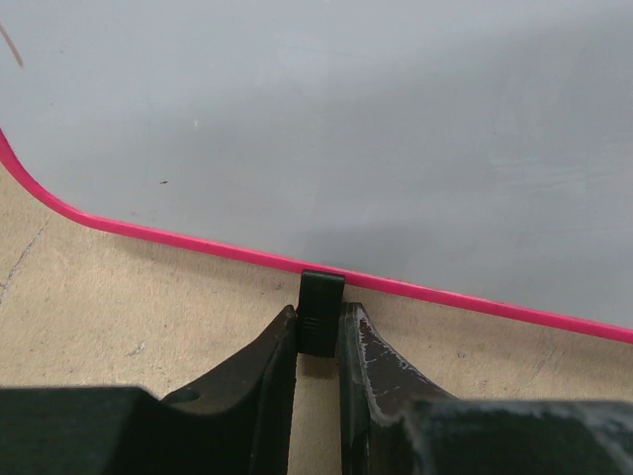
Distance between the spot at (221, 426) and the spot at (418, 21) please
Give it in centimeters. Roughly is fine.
7 centimeters.
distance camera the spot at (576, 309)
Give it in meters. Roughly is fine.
0.11 meters.
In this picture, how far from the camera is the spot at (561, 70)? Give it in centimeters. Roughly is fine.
8 centimeters.
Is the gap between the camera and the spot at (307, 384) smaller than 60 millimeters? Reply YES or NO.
NO.
